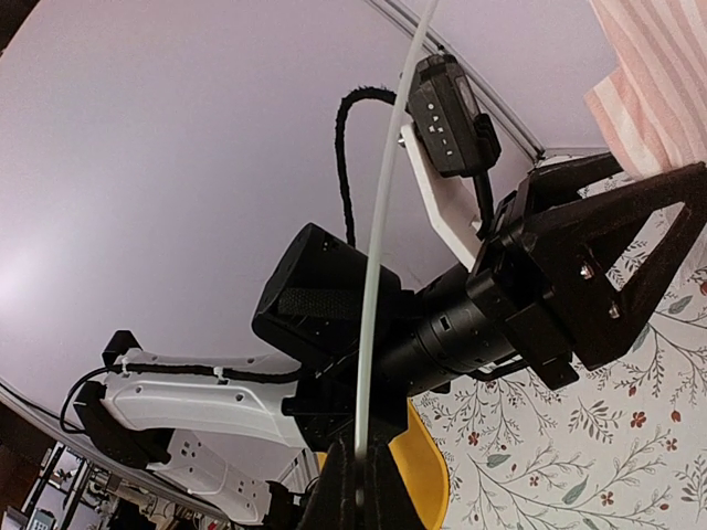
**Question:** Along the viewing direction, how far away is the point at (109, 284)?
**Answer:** About 549 mm

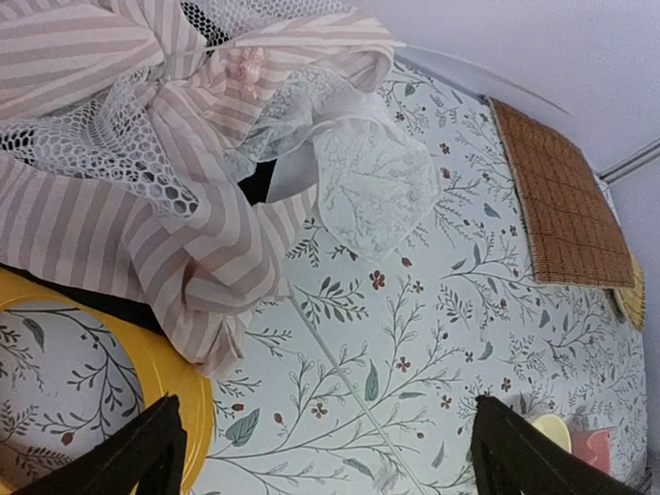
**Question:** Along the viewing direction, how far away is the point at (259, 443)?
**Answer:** About 223 mm

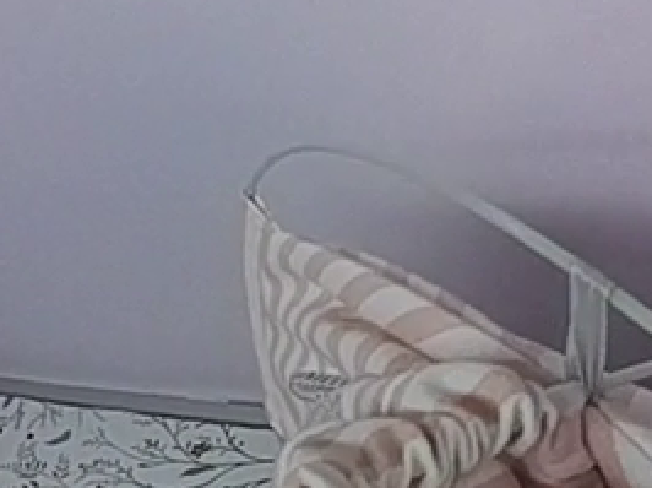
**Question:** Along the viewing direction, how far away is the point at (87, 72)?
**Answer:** About 534 mm

